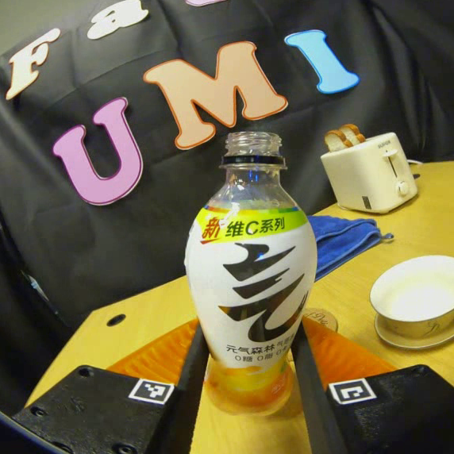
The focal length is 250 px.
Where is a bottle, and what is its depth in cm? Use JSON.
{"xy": [250, 247], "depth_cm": 8.1}
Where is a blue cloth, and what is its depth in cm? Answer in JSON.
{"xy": [345, 236], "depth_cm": 34.7}
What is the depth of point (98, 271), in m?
0.579
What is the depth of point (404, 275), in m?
0.162
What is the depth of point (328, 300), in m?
0.252
